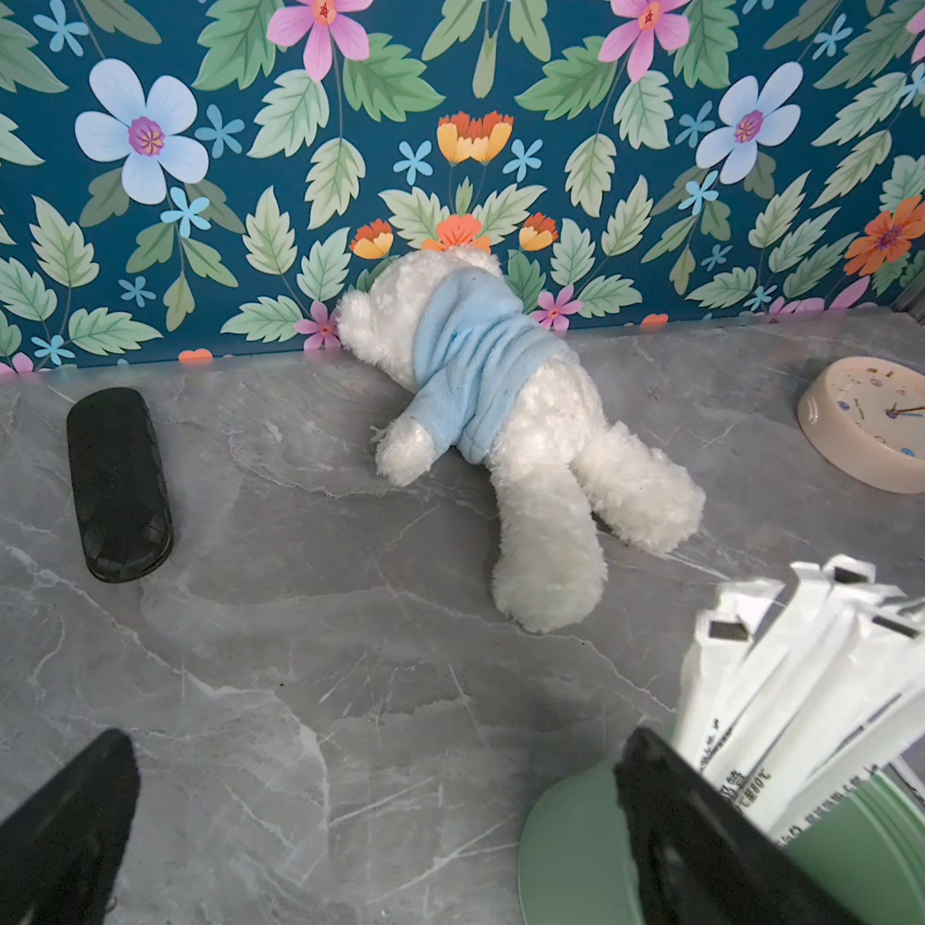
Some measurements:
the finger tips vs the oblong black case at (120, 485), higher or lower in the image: lower
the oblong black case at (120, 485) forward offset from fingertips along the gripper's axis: 267 mm
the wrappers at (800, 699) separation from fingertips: 147 mm
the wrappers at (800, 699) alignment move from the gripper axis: 129 mm right; 49 mm down
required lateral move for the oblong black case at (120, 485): left
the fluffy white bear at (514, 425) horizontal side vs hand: right
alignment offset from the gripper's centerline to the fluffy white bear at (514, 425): 89 mm right; 61 mm down
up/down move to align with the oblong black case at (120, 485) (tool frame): 100 mm down
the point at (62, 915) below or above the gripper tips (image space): below
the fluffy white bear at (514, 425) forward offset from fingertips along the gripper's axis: 275 mm
